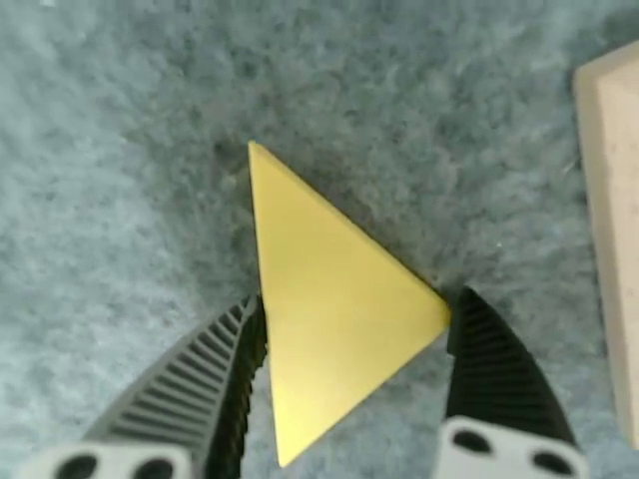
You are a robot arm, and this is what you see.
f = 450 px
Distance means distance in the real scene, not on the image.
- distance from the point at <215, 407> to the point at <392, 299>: 4.9cm
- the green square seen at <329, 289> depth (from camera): not in view
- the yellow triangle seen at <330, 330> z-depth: 11.4cm
